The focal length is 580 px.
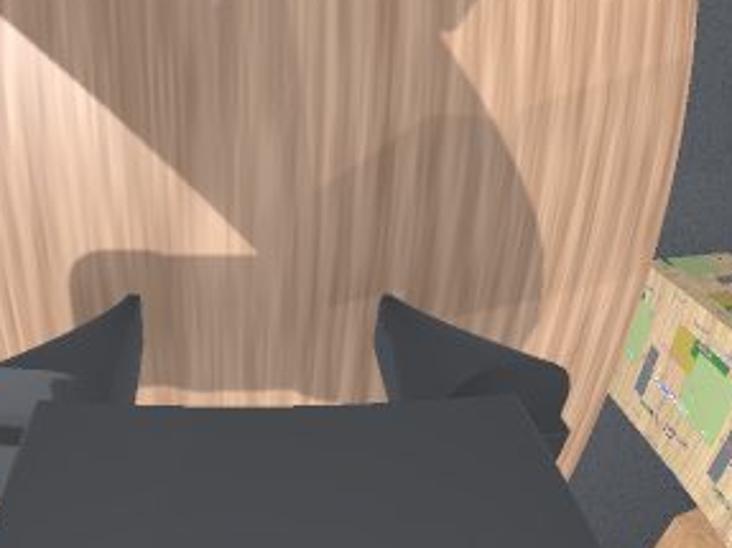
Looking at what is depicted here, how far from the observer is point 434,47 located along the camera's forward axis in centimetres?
13.7

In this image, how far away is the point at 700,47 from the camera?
91.9 centimetres

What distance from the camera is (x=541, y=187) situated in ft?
0.538

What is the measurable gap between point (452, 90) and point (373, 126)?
2.3cm

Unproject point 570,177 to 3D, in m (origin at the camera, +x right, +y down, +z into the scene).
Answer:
(0.062, -0.027, 0.165)

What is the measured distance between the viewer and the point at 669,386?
3.329 ft

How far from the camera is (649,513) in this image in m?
1.637

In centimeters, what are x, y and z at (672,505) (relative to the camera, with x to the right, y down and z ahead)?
(105.3, 75.7, 167.0)

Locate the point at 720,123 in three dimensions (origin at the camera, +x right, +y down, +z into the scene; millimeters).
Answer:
(733, -272, 1009)

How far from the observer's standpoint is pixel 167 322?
0.497ft

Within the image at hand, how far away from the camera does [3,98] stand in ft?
0.368

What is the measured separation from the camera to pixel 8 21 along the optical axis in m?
0.105

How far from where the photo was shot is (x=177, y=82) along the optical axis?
12.3 cm

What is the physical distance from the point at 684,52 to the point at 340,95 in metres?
0.115
